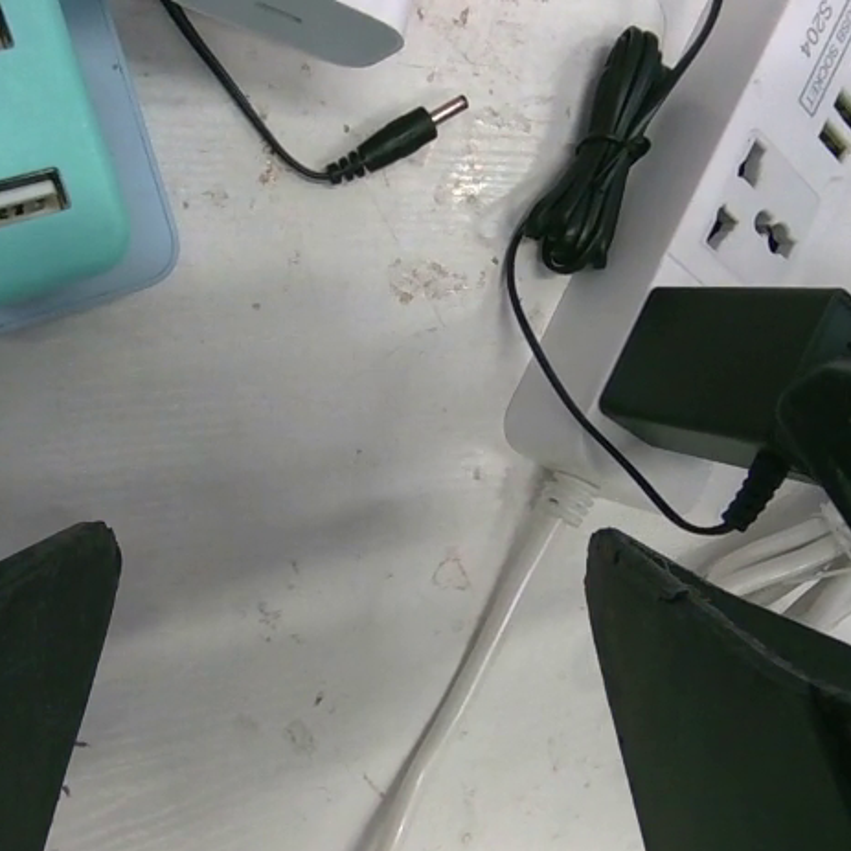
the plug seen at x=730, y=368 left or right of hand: Right
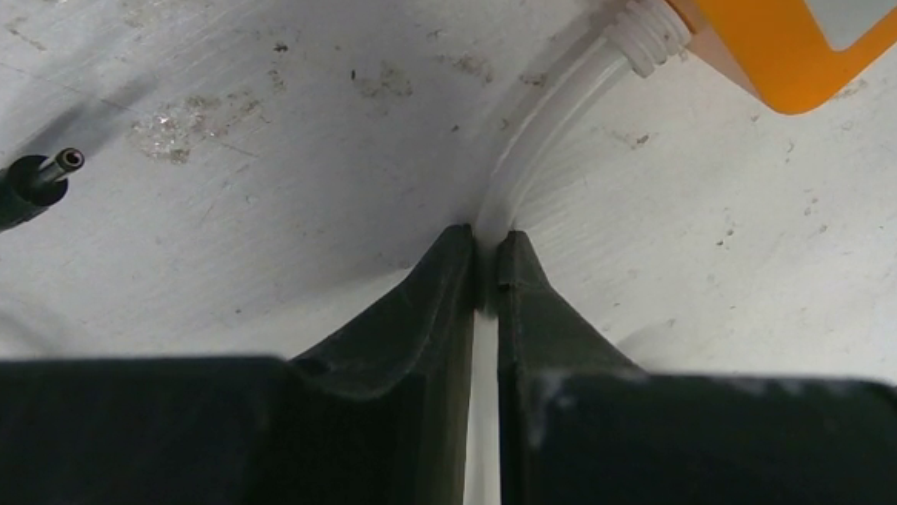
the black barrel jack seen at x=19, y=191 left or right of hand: Left
